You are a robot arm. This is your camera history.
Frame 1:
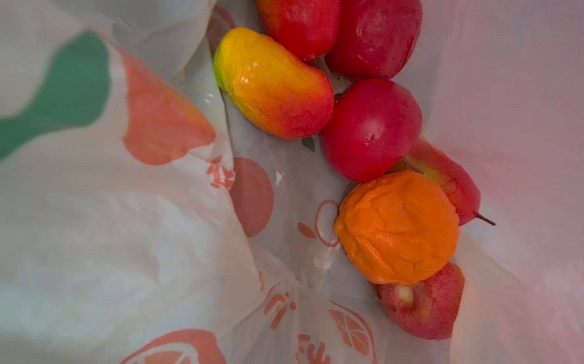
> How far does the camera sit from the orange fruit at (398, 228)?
Around 7.8 in.
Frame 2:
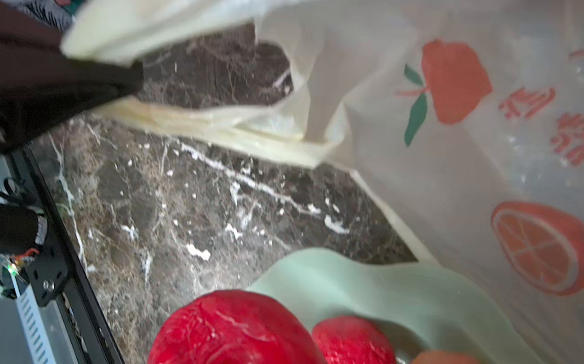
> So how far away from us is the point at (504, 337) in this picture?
Around 6.4 in.
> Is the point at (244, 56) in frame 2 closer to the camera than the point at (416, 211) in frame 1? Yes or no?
No.
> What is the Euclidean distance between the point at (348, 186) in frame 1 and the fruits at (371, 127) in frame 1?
Around 2.3 in.
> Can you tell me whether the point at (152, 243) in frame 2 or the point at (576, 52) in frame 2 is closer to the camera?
The point at (576, 52) in frame 2.
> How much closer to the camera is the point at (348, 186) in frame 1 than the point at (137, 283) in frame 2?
2.4 in.
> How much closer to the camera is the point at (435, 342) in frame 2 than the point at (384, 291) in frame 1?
2.8 in.
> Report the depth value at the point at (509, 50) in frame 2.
Around 10.2 in.
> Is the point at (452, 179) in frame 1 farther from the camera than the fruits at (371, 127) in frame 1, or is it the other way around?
The point at (452, 179) in frame 1.
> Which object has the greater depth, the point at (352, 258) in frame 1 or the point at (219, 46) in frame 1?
The point at (352, 258) in frame 1.
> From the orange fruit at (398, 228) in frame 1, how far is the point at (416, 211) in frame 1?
Around 0.6 in.
